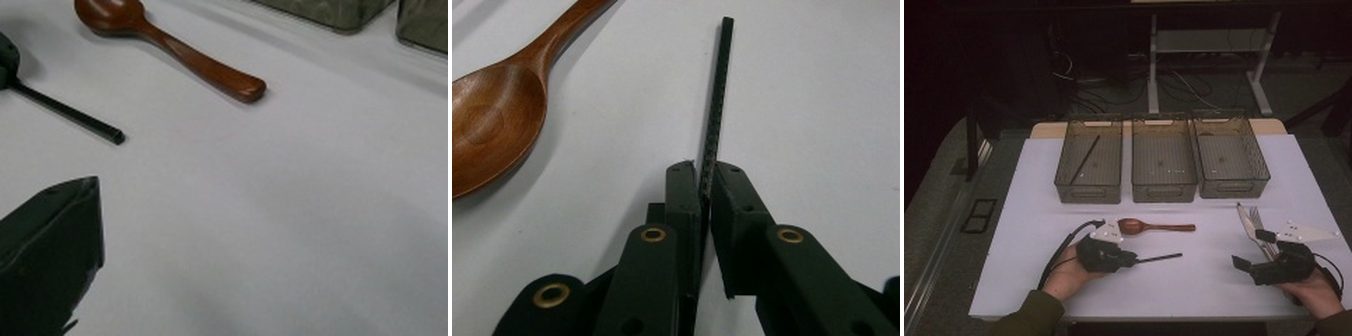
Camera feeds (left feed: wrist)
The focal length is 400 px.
Q: Nearer to camera: the point at (x=305, y=191), or the point at (x=4, y=13)?
A: point at (x=305, y=191)
Q: Tell me the distance from the viewpoint to the point at (x=331, y=70). (in cm) A rough figure will do. Number only.
A: 21
Q: how far away is the point at (x=332, y=66) from the camera in this shot
(in cm) A rough figure will do. Number only.
A: 21
Q: What distance separates the point at (x=349, y=116) from the camera, in cm? A rough figure will do. Number only.
A: 18
Q: How far away from the viewer does the point at (x=252, y=291) sit, in cm? A rough figure will do. Number only.
A: 14
Q: Work out how far the point at (x=318, y=276) is from the camera's viewpoint. (in cm) A rough figure will do. Number only.
A: 14
Q: What's the spatial distance between the point at (x=349, y=116) and the point at (x=318, y=276), in cm? A rough figure will do. Number only.
A: 8
